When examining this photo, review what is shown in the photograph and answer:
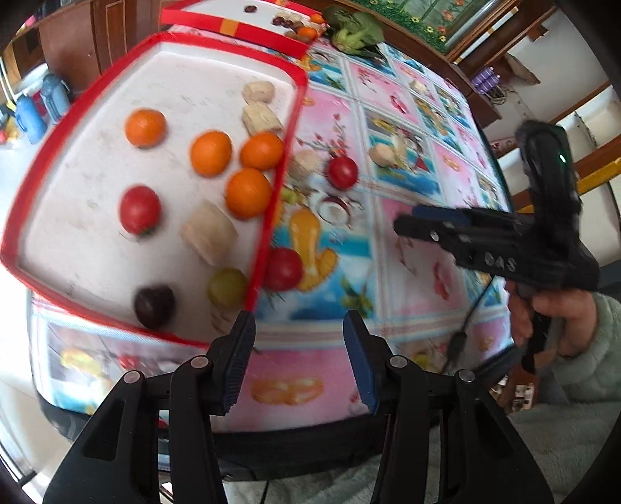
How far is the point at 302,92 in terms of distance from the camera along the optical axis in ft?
0.71

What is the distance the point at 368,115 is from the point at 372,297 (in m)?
0.24

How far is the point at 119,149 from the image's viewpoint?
14.4 cm

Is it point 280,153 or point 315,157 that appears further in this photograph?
point 315,157

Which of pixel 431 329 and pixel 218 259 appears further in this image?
pixel 431 329

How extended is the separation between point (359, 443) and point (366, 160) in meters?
0.29

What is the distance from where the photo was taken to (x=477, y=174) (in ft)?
1.25

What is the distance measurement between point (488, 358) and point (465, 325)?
3.62 inches

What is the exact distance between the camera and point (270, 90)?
0.20 metres

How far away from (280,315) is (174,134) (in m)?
0.18

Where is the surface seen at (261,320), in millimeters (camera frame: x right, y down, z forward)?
(-27, 47, 166)

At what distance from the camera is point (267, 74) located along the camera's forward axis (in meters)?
0.23

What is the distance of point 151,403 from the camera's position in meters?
0.06

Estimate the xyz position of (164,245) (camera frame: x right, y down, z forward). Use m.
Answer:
(-0.093, -0.006, 0.148)

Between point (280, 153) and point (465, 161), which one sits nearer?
point (280, 153)

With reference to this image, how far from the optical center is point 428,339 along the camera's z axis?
212 millimetres

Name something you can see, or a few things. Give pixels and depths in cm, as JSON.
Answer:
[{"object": "red-rimmed tray", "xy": [173, 81], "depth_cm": 17.9}, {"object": "green fruit", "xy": [227, 287], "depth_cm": 14.1}, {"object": "printed tablecloth", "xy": [407, 271], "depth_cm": 22.7}, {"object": "pale chunk", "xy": [305, 164], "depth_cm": 19.0}, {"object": "dark plum-like fruit", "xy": [153, 306], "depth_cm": 12.0}, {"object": "red tomato", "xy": [139, 209], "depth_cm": 12.2}]

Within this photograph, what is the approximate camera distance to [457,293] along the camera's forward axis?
250 millimetres
